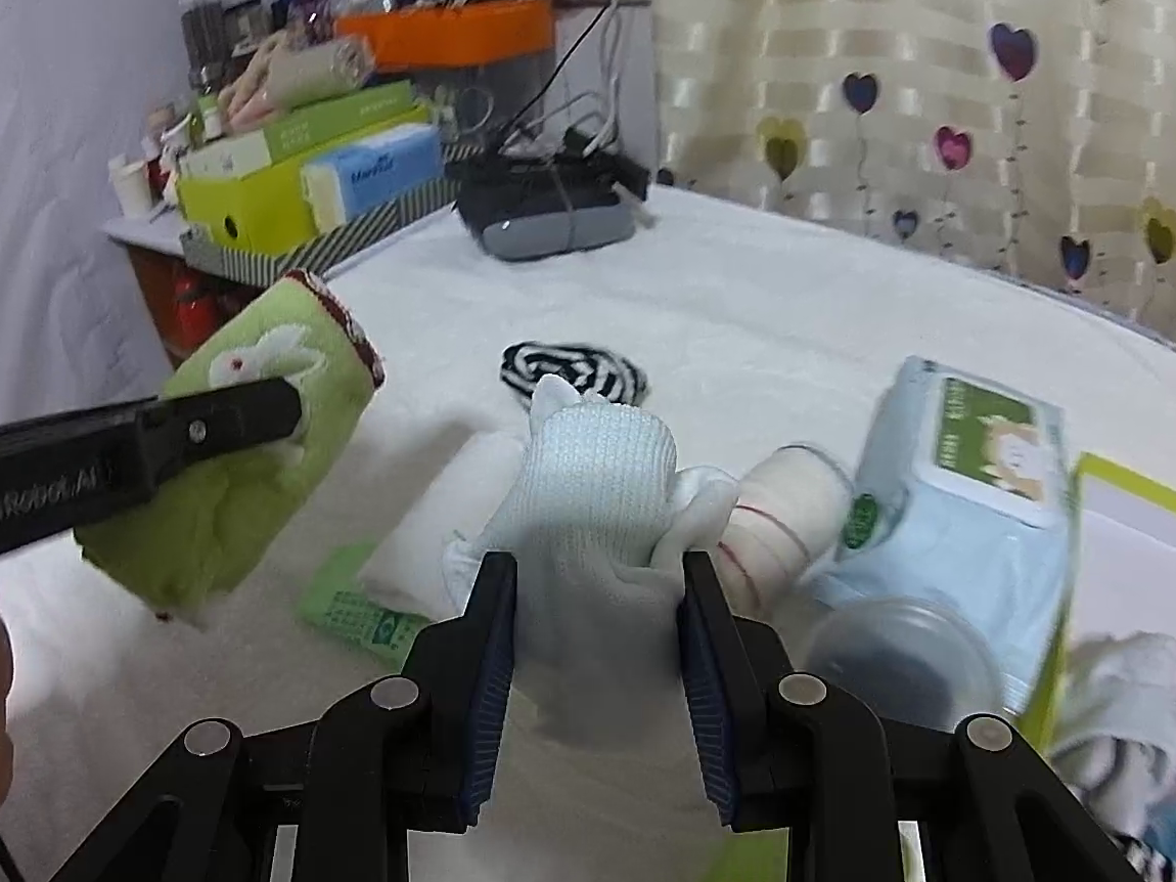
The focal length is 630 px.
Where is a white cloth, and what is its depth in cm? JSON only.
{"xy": [595, 519], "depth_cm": 11.6}
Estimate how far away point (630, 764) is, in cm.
19.6
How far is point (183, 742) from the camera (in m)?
0.061
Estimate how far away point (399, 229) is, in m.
0.596
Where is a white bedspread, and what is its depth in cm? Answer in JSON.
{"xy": [766, 329], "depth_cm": 40.1}
